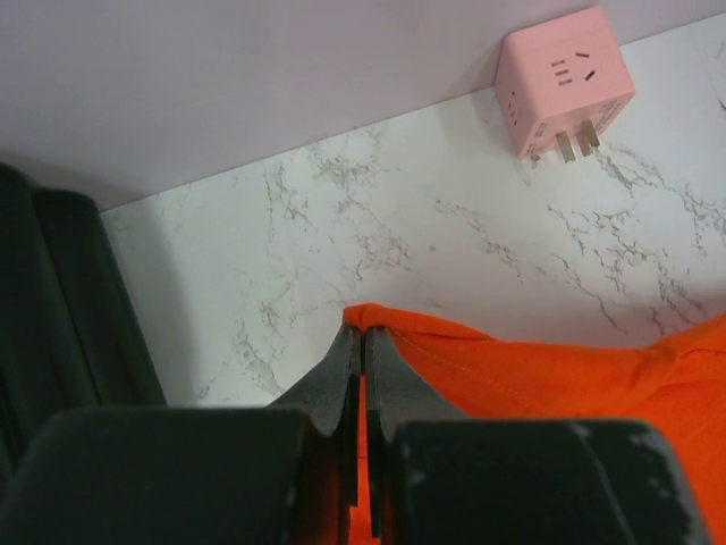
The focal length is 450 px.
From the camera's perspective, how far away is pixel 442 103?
0.33m

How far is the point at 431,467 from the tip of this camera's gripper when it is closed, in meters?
0.12

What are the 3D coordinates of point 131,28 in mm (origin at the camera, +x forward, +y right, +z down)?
(194, -105, -108)

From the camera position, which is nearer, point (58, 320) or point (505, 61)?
point (58, 320)

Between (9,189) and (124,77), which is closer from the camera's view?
(124,77)

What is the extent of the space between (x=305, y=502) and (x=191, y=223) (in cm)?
33.4

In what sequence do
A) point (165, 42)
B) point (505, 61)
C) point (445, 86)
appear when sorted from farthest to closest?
point (445, 86) → point (505, 61) → point (165, 42)

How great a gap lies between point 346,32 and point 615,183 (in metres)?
0.20

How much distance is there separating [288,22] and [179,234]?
0.624 ft

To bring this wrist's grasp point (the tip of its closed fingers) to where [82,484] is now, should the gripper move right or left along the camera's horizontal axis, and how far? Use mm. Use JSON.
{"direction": "left", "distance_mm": 18}

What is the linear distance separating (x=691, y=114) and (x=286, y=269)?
30.1 cm

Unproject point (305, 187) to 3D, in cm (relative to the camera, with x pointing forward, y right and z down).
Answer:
(33.2, -4.7, -6.4)

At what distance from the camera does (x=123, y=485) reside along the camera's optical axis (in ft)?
0.10

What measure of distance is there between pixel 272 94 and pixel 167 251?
6.00 inches

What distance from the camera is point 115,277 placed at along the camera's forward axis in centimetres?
31.6

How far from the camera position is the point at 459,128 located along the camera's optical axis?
1.054 ft

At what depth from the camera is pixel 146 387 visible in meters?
0.29

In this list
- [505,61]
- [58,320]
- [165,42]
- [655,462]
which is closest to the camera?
[655,462]

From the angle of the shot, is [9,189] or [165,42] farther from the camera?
[9,189]

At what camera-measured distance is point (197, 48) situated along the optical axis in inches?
8.47

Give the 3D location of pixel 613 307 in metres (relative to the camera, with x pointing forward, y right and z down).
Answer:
(0.292, 0.161, 0.022)

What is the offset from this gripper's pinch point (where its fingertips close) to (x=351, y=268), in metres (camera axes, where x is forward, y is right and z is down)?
(0.171, -0.011, -0.023)

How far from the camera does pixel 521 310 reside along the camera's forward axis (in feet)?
0.98

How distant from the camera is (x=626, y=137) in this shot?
11.96 inches

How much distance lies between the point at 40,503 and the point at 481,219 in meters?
0.30

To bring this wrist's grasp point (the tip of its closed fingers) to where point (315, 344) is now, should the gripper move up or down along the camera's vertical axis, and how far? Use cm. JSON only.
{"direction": "down", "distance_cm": 3.1}

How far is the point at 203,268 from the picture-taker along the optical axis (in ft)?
1.10
